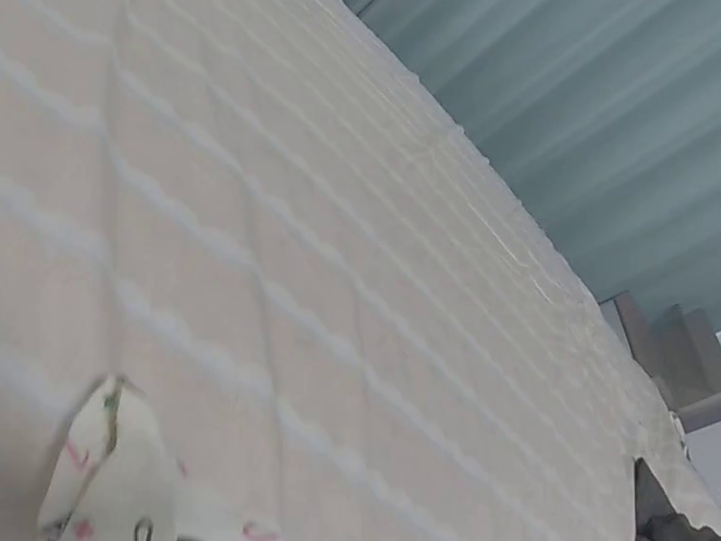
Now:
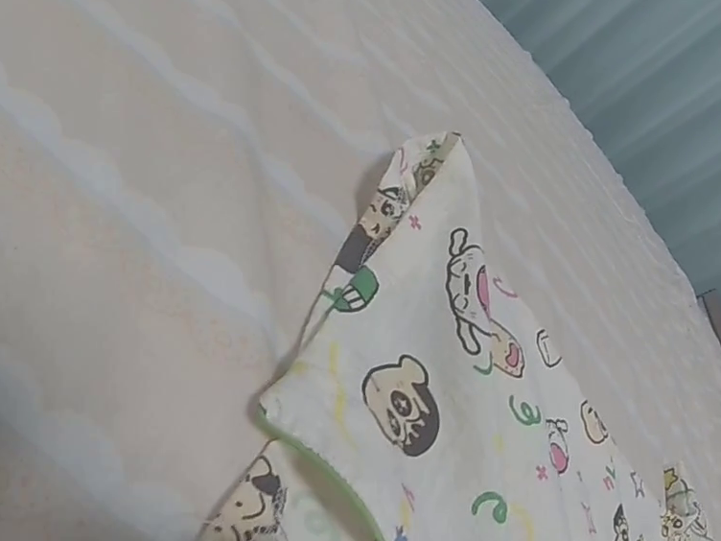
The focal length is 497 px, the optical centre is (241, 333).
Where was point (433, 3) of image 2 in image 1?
[283, 50]
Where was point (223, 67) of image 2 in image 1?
out of view
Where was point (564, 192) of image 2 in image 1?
[429, 282]
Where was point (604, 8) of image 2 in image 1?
[504, 17]
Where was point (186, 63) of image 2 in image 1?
out of view
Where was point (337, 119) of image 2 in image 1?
[27, 379]
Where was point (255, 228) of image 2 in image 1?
out of view
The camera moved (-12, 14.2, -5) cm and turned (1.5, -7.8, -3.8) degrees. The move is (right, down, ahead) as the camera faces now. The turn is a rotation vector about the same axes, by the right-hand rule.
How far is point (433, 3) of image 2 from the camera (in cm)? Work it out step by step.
Match in image 1: (283, 50)
Lens distortion: too large to triangulate
Estimated depth ~ 57.2 cm
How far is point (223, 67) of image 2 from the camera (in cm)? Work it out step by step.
Match in image 1: out of view, so can't triangulate
Estimated depth ~ 23.1 cm
